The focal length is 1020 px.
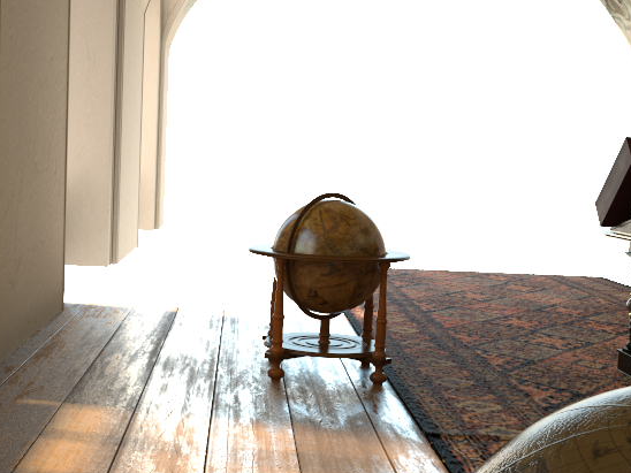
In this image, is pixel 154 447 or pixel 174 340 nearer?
pixel 154 447

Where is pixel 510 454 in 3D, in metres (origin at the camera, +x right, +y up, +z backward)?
(0.28, -0.32, -1.51)

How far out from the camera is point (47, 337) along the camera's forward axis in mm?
9028

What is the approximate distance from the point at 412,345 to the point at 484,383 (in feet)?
5.15

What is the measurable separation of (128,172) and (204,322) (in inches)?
269

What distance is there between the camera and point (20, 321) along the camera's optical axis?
8586mm

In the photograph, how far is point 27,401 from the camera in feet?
21.9

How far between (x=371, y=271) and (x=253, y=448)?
231cm

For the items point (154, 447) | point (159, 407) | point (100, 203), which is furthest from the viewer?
point (100, 203)

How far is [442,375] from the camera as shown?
822 cm

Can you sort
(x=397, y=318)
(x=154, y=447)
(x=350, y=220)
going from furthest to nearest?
1. (x=397, y=318)
2. (x=350, y=220)
3. (x=154, y=447)

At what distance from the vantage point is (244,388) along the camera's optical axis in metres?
7.49

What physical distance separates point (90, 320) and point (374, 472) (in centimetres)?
520

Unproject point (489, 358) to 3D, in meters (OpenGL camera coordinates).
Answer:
(1.52, -1.08, -9.12)

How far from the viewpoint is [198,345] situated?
9.05m

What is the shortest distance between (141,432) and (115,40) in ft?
32.9

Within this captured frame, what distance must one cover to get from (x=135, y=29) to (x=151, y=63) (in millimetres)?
5763

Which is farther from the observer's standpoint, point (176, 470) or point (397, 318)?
point (397, 318)

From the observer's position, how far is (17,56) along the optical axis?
26.8 feet

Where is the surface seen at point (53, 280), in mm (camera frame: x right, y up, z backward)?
(-2646, -440, -10120)

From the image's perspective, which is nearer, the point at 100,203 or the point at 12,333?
the point at 12,333

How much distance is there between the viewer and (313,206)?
7.98 meters

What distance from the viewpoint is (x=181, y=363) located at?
8247 mm
